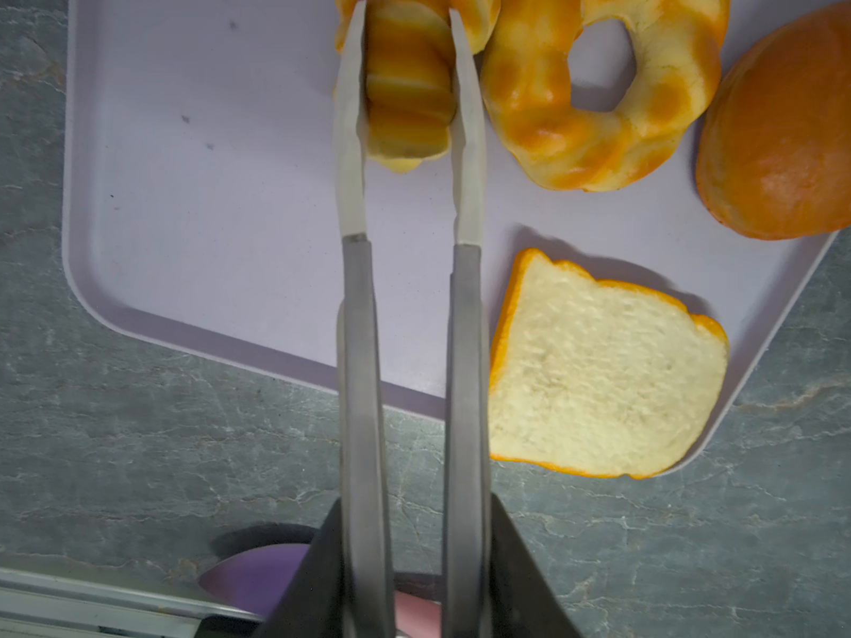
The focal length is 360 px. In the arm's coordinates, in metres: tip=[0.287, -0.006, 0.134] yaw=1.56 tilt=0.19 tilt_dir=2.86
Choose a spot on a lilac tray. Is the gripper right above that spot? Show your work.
Lilac tray: at (202, 255)
Where the gripper would land: (394, 344)
Gap right in the picture ≈ -0.103 m
Gap up in the picture ≈ 0.050 m
Picture right, in the arm's axes = (cos(yaw), sin(yaw)) = (cos(1.56), sin(1.56)) = (0.011, 1.000)
Picture up, in the arm's axes = (-sin(yaw), cos(yaw)) = (-1.000, 0.011)
Move = gap right × picture right + gap up × picture up = -0.103 × (0.011, 1.000) + 0.050 × (-1.000, 0.011) = (-0.051, -0.102) m
New position = tip + move = (0.287, -0.006) + (-0.051, -0.102) = (0.236, -0.108) m
Distance to move = √((-0.051)² + (-0.102)²) = 0.114 m
Lined up (within 0.02 m)? 0.114 ≥ 0.02, so no
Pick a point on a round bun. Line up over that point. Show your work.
Round bun: at (804, 160)
Where the gripper would land: (394, 344)
Gap right in the picture ≈ 0.171 m
Gap up in the picture ≈ 0.091 m
Picture right, in the arm's axes = (cos(yaw), sin(yaw)) = (cos(1.56), sin(1.56)) = (0.011, 1.000)
Picture up, in the arm's axes = (-sin(yaw), cos(yaw)) = (-1.000, 0.011)
Move = gap right × picture right + gap up × picture up = 0.171 × (0.011, 1.000) + 0.091 × (-1.000, 0.011) = (-0.089, 0.172) m
New position = tip + move = (0.287, -0.006) + (-0.089, 0.172) = (0.198, 0.166) m
Distance to move = √((-0.089)² + 0.172²) = 0.194 m
Lined up to begin with (within 0.02 m)? 0.194 ≥ 0.02, so no
